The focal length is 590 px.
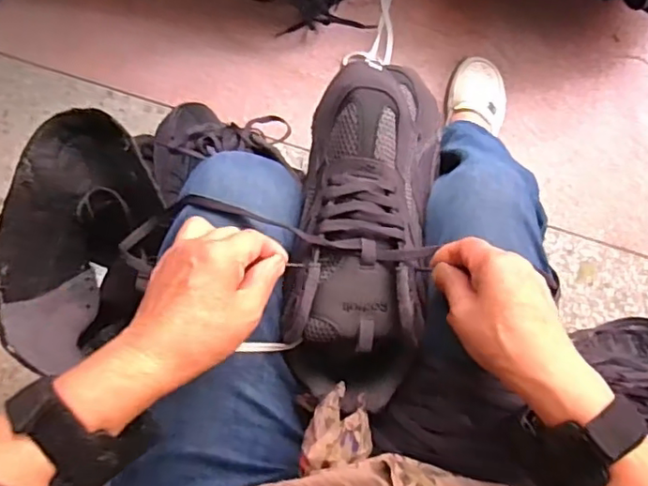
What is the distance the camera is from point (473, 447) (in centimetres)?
40.1

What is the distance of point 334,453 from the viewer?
0.345m

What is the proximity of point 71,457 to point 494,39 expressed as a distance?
0.826m

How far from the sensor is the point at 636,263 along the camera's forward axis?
0.878m

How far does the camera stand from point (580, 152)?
2.915 feet

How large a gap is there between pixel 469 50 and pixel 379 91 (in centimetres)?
53.3

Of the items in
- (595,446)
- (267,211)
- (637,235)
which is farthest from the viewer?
(637,235)

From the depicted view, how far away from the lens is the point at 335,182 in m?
0.432

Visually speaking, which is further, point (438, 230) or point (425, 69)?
point (425, 69)

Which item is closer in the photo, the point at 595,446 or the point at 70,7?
the point at 595,446

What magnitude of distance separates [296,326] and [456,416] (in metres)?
0.129

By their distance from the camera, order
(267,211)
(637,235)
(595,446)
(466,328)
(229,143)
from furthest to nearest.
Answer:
(637,235) > (229,143) > (267,211) > (466,328) > (595,446)

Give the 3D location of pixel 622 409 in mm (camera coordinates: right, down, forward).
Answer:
(162, 90, 310)

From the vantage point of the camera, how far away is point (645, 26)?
895 millimetres

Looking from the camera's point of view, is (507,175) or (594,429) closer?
(594,429)

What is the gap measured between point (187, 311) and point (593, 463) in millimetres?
230

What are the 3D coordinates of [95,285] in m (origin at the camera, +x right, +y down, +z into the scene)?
(-0.227, 0.042, 0.605)

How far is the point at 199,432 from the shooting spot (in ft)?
1.367

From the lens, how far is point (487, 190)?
1.464 feet

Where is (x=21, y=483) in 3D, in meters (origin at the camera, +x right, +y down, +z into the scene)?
(-0.140, 0.112, 0.284)

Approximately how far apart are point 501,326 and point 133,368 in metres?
0.204

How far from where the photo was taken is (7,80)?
0.916 meters
